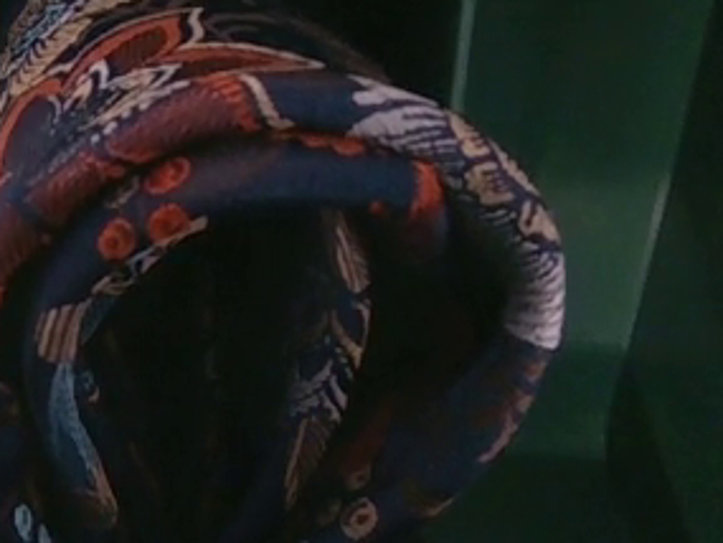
is the spot at pixel [511, 100] behind the spot at pixel [120, 412] depth-wise
yes
Is the camera closer to the spot at pixel [483, 206] than to the spot at pixel [577, 384]?
yes
What's the distance to the spot at pixel [417, 123] from the camera position, in cm? A rough figure will do.
8
